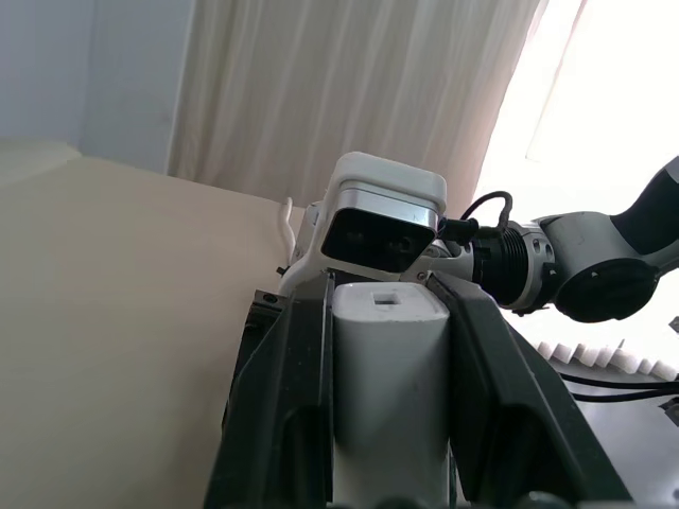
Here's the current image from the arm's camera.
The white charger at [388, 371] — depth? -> The camera is 73 millimetres from the white charger at [388, 371].
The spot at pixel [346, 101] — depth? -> The camera is 1208 millimetres from the spot at pixel [346, 101].
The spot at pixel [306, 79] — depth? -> The camera is 1175 millimetres from the spot at pixel [306, 79].
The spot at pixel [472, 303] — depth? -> The camera is 77 millimetres from the spot at pixel [472, 303].
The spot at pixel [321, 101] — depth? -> The camera is 1181 millimetres from the spot at pixel [321, 101].
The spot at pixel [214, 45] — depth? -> The camera is 1143 millimetres from the spot at pixel [214, 45].
